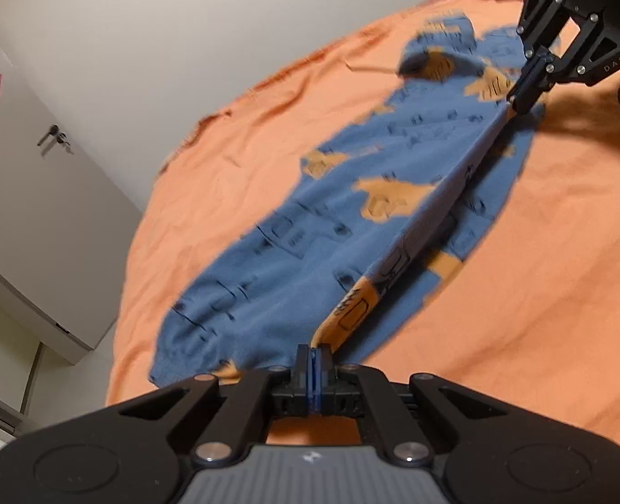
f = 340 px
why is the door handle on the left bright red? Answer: It isn't red, the door handle is dark.
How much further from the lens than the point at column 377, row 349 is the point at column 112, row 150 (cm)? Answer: approximately 141.6 cm
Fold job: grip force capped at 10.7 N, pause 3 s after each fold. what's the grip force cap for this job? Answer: 10.7 N
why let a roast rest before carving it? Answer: Resting helps the meat hold on to its juices, so less runs out when you cut it.
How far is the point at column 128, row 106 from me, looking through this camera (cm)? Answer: approximately 149.3 cm
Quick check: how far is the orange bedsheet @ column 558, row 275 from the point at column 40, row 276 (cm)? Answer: approximately 209.3 cm
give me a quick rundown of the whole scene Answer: A blue cloth item with orange patches and dark line drawings lies on an orange sheet. A black gripper in front has hold of its edge, and another black gripper is at the upper right. A pale wall and a door are in the background.
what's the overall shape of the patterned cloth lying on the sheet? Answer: It's long and fairly narrow, stretching diagonally away from the camera.
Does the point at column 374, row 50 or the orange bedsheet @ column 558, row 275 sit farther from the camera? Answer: the point at column 374, row 50
